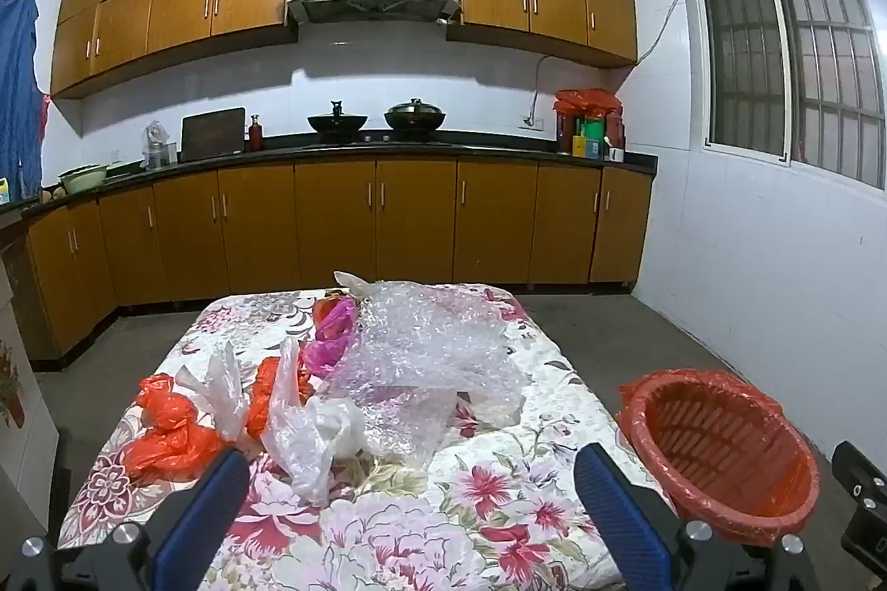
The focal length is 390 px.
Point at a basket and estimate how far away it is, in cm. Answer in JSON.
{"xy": [716, 441], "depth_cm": 43.6}
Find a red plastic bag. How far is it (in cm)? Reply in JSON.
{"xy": [177, 447], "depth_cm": 30.1}
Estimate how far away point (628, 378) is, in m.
1.341
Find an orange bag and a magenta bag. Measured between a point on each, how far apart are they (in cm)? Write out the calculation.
Orange bag: at (265, 369), depth ~ 38.1 cm
Magenta bag: at (333, 337), depth ~ 39.9 cm
Difference across the image ~ 7.6 cm
Depth difference = 39.9 - 38.1 = 1.8 cm
Straight-line distance = sqrt(difference across the image**2 + depth difference**2) = sqrt(7.6**2 + 1.8**2) = 7.8 cm
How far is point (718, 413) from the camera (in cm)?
43.0
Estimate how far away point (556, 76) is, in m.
1.953
